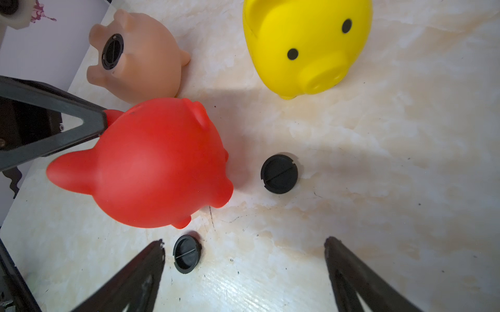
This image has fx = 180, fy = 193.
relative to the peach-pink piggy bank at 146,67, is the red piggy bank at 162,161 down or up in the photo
down

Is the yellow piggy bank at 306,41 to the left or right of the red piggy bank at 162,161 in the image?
right

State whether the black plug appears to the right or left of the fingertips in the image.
left

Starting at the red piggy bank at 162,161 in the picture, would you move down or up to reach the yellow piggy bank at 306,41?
up

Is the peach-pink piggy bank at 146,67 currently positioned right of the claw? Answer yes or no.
No.

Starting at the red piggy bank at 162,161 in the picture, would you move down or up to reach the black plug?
up

